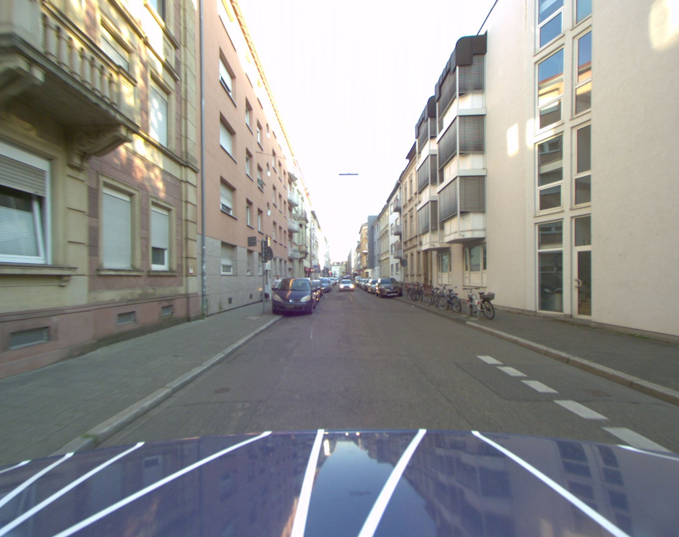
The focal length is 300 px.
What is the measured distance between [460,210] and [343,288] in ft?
76.0

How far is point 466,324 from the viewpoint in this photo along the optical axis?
418 inches

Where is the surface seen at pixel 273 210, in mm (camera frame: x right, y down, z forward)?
(-5026, -4260, 22022)

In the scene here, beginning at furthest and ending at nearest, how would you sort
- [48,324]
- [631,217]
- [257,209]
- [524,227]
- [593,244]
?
[257,209] → [524,227] → [593,244] → [631,217] → [48,324]

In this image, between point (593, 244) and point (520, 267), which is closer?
point (593, 244)

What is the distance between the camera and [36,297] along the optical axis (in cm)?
457

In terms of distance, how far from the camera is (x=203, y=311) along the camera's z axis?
33.9 ft

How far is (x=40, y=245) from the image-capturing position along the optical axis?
15.8 ft

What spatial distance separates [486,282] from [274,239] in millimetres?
14784

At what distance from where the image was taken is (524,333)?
8.78 metres

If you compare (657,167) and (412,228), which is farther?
(412,228)

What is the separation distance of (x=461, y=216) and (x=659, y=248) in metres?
8.39

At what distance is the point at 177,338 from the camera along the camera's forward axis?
7.62 meters

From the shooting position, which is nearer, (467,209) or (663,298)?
(663,298)

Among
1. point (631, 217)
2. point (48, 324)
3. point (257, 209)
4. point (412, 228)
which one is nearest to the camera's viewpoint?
point (48, 324)

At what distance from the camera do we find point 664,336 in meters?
6.77

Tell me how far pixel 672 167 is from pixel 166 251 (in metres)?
12.3

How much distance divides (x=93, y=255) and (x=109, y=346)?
197cm

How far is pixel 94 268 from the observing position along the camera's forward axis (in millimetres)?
5918

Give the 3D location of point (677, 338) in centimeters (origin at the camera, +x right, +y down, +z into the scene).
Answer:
(680, 143, 649)

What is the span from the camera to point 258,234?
1796 centimetres

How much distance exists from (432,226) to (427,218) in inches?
32.6

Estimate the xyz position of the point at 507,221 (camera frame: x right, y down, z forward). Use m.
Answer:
(6.79, -1.89, 12.85)
